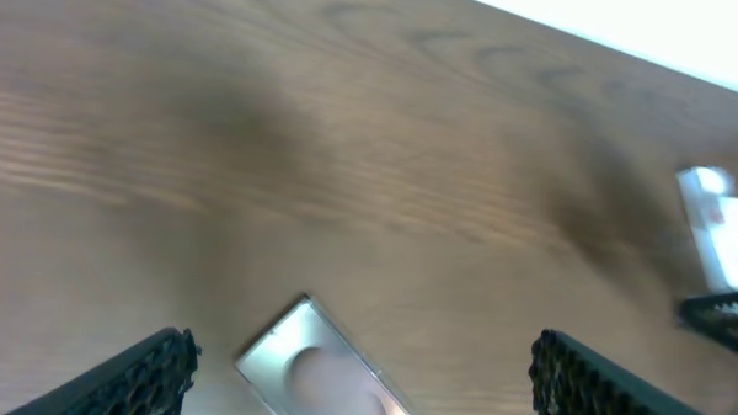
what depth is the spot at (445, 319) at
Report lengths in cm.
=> 39.4
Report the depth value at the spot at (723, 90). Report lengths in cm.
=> 75.9
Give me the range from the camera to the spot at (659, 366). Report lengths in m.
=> 0.479
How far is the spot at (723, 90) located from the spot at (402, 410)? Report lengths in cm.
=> 86.1
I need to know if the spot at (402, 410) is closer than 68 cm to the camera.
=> yes
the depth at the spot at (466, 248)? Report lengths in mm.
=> 431
